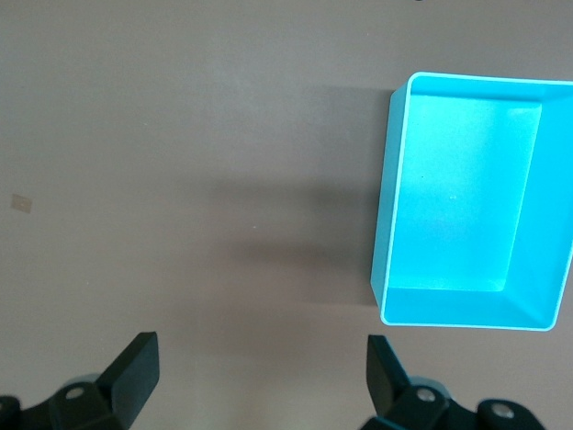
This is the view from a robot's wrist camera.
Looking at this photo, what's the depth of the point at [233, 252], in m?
About 0.555 m.
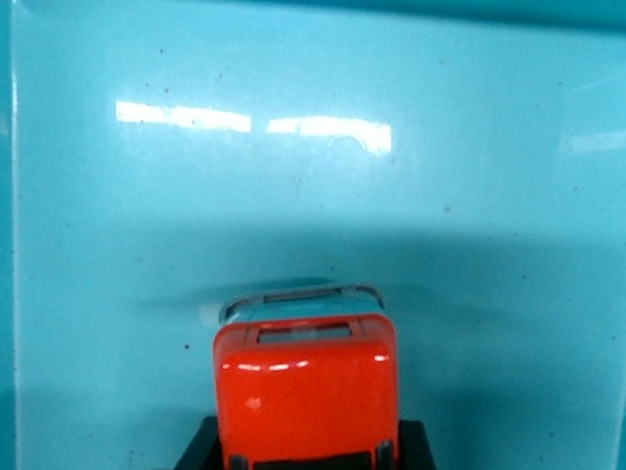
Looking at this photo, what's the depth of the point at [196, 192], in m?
About 0.179 m.
